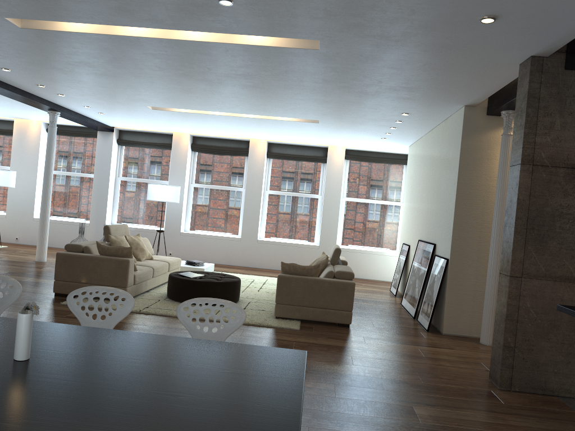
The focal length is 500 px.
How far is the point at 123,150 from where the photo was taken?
1225 cm

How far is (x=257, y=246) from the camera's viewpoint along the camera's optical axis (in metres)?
11.7

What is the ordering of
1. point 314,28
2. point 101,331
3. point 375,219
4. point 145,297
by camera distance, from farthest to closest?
point 375,219, point 145,297, point 314,28, point 101,331

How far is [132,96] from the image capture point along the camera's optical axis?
7.93 m

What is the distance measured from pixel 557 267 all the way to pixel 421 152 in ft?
16.0

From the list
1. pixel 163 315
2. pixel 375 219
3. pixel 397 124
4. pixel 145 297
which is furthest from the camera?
pixel 375 219

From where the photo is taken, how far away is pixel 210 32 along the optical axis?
4.60m

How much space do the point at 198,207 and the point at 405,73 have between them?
7730mm

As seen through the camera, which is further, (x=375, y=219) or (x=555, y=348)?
(x=375, y=219)

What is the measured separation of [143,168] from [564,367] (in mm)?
10152

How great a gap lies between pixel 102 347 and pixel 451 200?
5420 mm

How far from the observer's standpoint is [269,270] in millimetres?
11579

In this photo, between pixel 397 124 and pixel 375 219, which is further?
pixel 375 219

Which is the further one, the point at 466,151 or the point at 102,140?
the point at 102,140

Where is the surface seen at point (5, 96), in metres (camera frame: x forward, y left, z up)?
(9.01, 5.11, 2.15)

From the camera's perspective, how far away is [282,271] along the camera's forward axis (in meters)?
6.56

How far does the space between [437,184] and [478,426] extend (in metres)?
4.57

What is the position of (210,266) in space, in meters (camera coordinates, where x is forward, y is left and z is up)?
(9.88, 1.53, -1.01)

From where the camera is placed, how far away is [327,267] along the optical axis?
7.13 metres

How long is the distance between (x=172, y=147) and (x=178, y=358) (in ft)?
33.2

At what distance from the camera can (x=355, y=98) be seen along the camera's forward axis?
6645 mm

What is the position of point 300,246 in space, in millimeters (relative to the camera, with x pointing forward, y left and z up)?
(11614, -308, -727)

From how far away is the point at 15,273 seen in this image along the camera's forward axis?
8034mm
